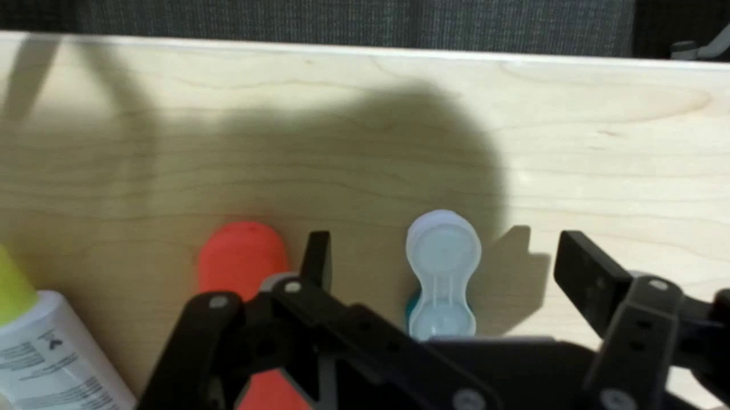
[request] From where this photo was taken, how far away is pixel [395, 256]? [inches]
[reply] 7.3
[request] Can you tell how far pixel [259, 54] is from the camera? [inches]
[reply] 6.0
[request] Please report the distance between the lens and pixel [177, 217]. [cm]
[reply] 17.3
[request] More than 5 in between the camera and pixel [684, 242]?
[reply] Yes.
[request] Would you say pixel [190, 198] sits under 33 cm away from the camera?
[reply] Yes.
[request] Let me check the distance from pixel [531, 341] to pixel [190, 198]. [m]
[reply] 0.137
